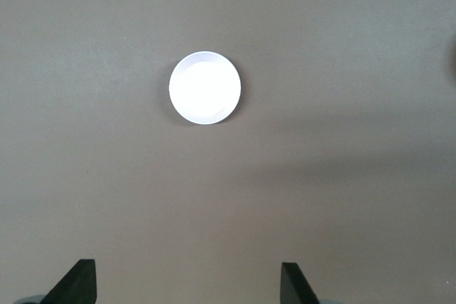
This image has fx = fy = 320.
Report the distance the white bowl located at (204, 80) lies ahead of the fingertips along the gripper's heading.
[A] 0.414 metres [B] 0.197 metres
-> [A] 0.414 metres
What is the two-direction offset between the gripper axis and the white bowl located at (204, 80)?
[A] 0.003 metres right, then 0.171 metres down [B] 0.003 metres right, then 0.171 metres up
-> [B] 0.003 metres right, then 0.171 metres up
